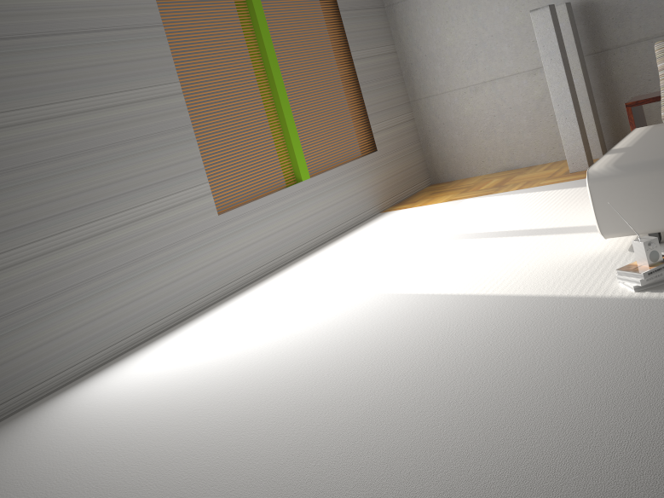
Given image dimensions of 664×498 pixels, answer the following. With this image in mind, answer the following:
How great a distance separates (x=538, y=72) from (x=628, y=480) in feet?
22.3

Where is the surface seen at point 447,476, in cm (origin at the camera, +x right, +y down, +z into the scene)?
(39, 76, 264)

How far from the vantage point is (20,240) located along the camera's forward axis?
488 centimetres

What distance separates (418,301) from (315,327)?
66 cm

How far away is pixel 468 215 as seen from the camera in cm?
695

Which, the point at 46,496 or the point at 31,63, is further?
the point at 31,63

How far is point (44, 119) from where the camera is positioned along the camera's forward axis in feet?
16.7

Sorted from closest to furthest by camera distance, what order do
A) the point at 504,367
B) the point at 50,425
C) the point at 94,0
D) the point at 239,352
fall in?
the point at 504,367 < the point at 50,425 < the point at 239,352 < the point at 94,0

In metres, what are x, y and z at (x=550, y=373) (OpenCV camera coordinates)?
(0.90, 0.51, 3.18)

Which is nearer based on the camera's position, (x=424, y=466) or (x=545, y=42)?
(x=424, y=466)

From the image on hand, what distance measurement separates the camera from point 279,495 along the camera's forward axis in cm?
283

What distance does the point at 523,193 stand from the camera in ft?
23.8

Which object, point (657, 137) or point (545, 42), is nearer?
point (657, 137)

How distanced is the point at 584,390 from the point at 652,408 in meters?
0.31

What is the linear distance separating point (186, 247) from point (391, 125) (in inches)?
147

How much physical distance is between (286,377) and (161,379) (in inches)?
38.8

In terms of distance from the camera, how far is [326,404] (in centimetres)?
353

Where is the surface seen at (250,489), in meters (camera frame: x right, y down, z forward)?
(-0.31, 0.89, 2.94)

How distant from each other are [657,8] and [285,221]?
4.41 meters

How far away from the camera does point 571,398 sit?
2.92 m

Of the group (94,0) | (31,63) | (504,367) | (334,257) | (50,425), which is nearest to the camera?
(504,367)

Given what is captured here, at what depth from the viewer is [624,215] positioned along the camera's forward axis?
4458 millimetres

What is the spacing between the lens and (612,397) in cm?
284
